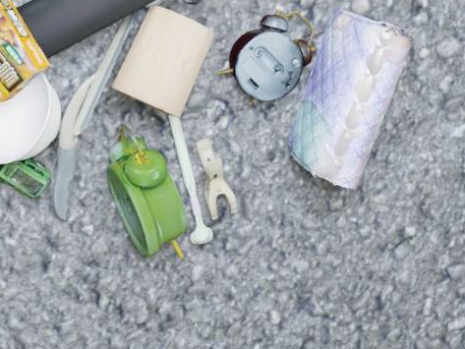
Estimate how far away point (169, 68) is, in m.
1.019
